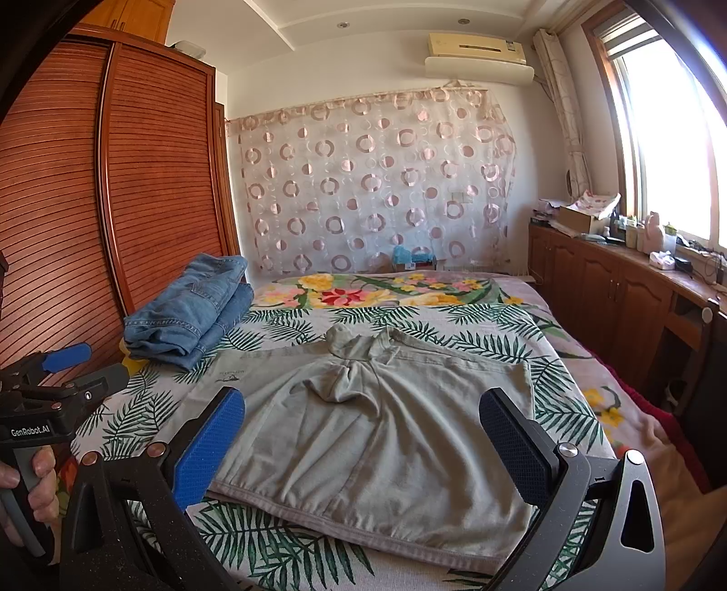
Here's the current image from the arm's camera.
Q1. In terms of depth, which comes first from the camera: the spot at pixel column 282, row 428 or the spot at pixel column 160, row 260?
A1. In the comparison between the spot at pixel column 282, row 428 and the spot at pixel column 160, row 260, the closer to the camera is the spot at pixel column 282, row 428.

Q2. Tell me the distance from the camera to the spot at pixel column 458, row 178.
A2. The spot at pixel column 458, row 178 appears at a camera distance of 1.826 meters.

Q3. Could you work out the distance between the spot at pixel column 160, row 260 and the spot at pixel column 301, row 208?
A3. distance from the spot at pixel column 160, row 260 to the spot at pixel column 301, row 208 is roughly 1.377 meters

